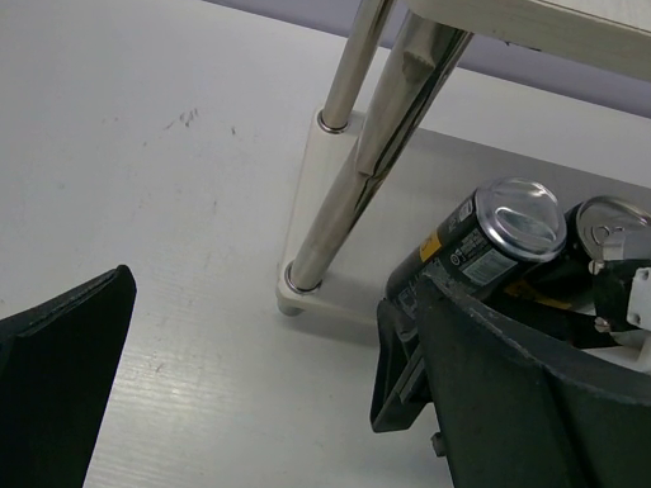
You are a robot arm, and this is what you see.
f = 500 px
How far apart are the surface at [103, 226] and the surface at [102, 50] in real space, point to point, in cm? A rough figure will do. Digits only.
21
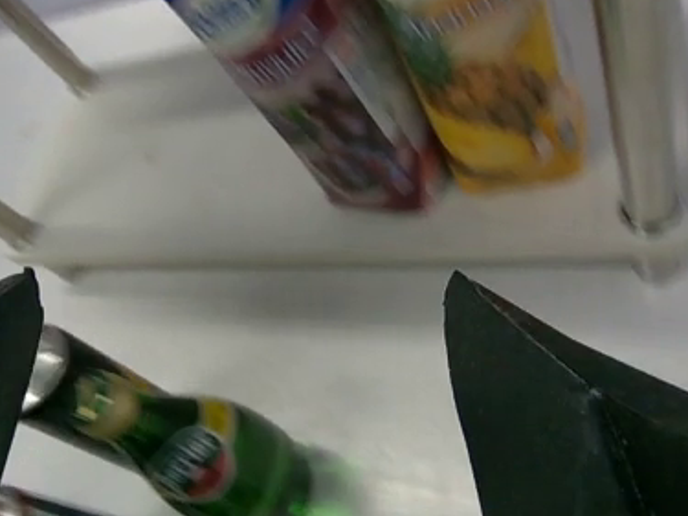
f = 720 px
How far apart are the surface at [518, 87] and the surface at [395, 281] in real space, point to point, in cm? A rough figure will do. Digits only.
18
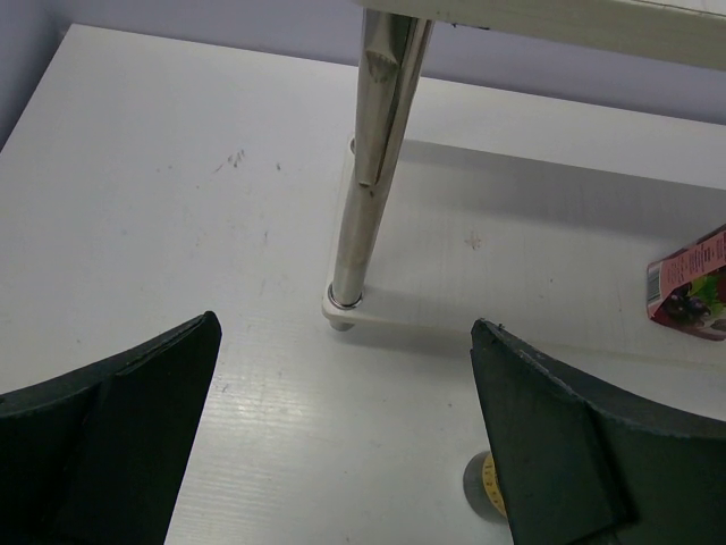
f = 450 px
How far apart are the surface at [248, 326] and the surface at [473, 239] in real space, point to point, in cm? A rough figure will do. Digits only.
23
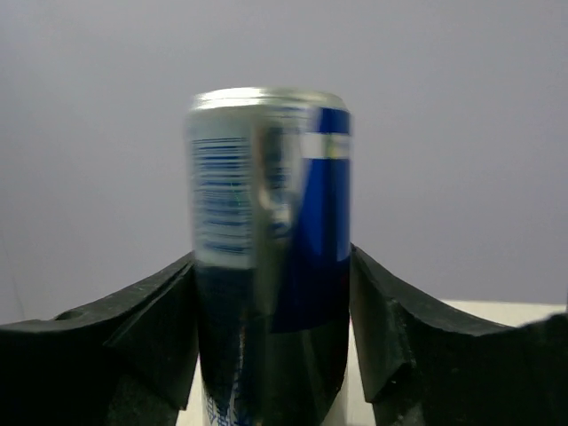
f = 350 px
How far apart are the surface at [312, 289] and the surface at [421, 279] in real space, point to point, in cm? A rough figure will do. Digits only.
37
